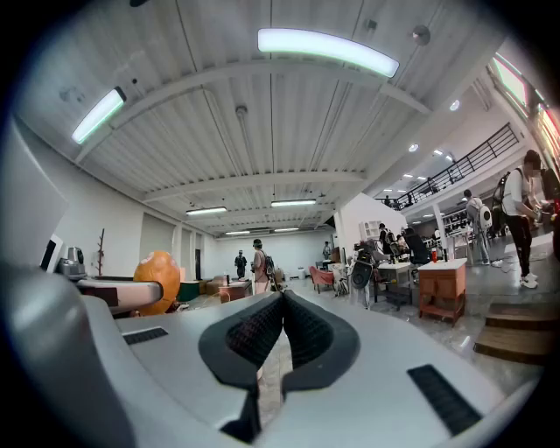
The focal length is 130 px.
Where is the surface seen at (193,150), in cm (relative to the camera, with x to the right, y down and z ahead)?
(-161.9, -141.5, 197.9)

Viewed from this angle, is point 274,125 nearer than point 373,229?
Yes

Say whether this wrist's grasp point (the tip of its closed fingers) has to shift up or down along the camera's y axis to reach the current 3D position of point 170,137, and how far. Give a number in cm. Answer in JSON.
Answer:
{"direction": "up", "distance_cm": 154.4}

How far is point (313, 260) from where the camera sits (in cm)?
648.5

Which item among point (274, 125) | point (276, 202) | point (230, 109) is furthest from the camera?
point (276, 202)

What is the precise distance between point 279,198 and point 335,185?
1875mm

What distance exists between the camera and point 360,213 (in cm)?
517.8

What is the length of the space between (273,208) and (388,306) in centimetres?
479.9

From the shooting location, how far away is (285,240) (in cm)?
646.7

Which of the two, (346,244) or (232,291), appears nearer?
(232,291)

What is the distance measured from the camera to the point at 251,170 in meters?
2.81

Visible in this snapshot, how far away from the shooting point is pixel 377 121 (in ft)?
5.22

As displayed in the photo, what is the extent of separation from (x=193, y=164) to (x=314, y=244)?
19.389ft

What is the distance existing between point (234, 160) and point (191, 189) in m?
1.48

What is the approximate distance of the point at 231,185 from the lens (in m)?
2.96

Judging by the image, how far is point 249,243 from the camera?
638.4 centimetres

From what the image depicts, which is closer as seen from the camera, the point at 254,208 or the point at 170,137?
the point at 170,137

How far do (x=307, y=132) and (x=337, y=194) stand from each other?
10.197ft

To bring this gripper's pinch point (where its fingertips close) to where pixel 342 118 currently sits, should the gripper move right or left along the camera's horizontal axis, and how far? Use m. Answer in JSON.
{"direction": "right", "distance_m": 0.968}

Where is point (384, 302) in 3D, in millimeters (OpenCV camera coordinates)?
(2571, 1871, 2539)

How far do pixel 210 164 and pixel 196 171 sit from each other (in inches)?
16.36

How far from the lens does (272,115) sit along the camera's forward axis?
5.068ft

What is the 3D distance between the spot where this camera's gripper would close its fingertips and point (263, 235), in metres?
6.40

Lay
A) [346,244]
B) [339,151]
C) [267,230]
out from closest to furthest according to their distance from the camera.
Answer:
[339,151], [346,244], [267,230]

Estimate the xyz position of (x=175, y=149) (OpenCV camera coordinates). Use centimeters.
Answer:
(-193.3, -142.8, 181.6)

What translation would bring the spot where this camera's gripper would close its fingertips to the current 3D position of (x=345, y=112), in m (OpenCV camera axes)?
(0.969, -1.793, 1.401)

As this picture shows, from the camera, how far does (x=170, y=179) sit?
2595mm
